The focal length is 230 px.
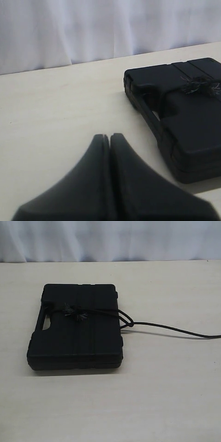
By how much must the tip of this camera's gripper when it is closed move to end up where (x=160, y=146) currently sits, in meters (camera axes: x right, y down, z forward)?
(0.074, 0.026, 0.220)

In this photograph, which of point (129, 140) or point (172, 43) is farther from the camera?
point (172, 43)

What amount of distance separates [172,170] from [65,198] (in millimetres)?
278

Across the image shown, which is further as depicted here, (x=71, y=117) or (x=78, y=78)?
(x=78, y=78)

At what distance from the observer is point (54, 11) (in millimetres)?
562

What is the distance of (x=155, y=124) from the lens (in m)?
0.352

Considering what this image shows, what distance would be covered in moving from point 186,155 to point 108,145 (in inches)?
8.11

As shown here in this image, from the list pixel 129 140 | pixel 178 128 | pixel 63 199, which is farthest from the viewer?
pixel 129 140

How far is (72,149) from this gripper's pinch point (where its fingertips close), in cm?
27.0

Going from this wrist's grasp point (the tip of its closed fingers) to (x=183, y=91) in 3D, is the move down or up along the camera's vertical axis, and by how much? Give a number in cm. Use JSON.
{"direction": "up", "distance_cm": 6.0}

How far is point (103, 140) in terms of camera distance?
0.108m

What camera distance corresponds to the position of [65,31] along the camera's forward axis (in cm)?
60.5

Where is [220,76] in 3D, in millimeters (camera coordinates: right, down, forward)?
(208, -64, 432)

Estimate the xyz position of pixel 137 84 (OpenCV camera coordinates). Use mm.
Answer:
(53, -50, 434)

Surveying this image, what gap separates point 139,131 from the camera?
0.408m

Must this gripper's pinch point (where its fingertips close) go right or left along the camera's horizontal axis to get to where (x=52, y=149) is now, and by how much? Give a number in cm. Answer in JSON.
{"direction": "left", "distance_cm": 9.7}

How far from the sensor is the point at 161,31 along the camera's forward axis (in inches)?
26.81

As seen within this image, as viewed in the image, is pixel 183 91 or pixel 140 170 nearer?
pixel 140 170

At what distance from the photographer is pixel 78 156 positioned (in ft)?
1.207

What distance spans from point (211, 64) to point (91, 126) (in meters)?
0.286

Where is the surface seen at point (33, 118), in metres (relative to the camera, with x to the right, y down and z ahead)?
(-0.155, 0.017, 0.456)

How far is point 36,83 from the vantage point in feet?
1.907

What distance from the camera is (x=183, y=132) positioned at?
1.021 ft

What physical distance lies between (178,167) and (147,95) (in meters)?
0.172

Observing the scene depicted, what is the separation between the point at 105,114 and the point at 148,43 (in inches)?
13.55

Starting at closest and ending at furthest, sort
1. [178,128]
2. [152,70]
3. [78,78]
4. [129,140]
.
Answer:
[178,128], [129,140], [152,70], [78,78]

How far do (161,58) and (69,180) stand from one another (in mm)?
647
